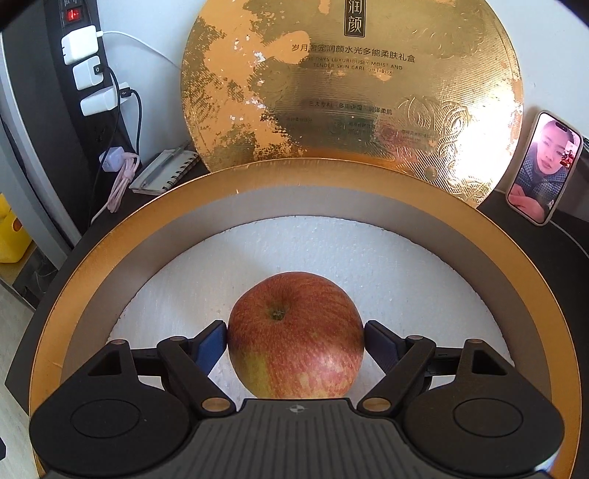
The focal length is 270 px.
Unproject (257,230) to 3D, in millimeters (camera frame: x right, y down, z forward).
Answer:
(-39, -27, 261)

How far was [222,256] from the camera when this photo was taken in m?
0.24

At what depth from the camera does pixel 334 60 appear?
0.20m

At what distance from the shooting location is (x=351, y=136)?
23.4 cm

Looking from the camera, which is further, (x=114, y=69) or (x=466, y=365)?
(x=114, y=69)

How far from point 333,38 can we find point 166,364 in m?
0.27

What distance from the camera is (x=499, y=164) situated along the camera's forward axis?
0.21 m

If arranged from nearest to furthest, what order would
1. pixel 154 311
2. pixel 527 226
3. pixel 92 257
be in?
pixel 92 257 → pixel 154 311 → pixel 527 226

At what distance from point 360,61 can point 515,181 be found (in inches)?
11.04

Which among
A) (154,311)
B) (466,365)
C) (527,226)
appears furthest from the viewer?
(527,226)

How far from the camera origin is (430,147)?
0.730ft

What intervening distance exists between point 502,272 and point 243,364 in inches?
7.82

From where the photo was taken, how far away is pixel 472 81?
0.18m

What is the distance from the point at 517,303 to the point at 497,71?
0.705 feet

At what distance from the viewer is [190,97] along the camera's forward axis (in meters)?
0.24

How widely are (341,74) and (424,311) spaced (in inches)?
8.55

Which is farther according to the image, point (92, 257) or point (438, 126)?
point (438, 126)

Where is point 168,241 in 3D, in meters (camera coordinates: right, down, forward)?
(-0.118, -0.015, 0.229)

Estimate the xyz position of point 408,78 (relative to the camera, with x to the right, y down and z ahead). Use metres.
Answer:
(0.099, -0.162, 0.194)

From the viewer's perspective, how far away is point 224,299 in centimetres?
21.5

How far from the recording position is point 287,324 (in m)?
0.11

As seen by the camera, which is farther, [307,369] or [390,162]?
[390,162]

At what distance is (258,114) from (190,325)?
0.20 m
